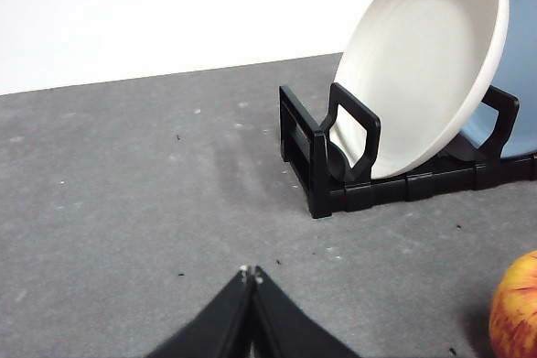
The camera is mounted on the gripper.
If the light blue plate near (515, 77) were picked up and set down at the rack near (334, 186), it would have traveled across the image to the left.
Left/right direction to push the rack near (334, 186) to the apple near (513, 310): right.
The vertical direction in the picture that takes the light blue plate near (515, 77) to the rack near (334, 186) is down.
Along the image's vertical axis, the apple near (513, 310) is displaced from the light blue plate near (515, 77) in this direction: down.
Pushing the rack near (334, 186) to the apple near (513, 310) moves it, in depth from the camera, closer
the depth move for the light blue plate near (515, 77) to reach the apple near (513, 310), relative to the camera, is closer
